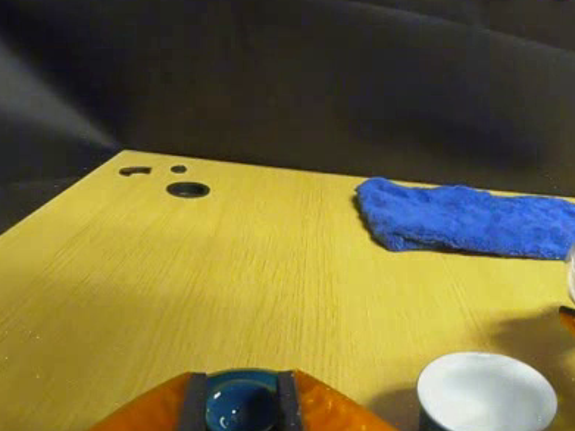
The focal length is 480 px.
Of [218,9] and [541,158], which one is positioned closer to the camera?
[218,9]

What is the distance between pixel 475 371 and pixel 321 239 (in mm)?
267

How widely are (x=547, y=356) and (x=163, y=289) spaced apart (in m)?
0.318

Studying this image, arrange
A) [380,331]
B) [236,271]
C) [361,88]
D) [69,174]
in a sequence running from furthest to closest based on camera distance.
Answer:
[69,174] → [361,88] → [236,271] → [380,331]

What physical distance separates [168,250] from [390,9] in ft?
1.376

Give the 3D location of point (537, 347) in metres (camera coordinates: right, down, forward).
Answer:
(0.205, 0.127, 0.329)

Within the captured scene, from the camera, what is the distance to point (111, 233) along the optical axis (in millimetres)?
444

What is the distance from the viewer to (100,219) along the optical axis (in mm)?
470

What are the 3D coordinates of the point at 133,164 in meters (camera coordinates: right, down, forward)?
(-0.225, -0.083, 0.649)

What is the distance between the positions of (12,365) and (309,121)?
0.503 m

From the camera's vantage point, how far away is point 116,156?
66.1cm

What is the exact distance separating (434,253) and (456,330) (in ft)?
0.477

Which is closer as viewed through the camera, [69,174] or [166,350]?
[166,350]

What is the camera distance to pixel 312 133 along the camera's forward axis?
2.094ft

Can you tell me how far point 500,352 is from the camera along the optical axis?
1.067 ft

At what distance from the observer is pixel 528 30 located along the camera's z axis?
526 millimetres

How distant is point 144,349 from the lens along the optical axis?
292 mm

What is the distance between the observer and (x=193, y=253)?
432 mm

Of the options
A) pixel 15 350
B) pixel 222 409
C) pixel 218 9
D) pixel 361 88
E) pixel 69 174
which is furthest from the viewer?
pixel 69 174

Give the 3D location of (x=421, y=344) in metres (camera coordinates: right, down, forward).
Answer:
(0.102, 0.113, 0.333)

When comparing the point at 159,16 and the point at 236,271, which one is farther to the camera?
the point at 159,16

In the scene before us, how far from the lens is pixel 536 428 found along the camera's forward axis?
0.642ft

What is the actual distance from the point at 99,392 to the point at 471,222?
0.444 metres
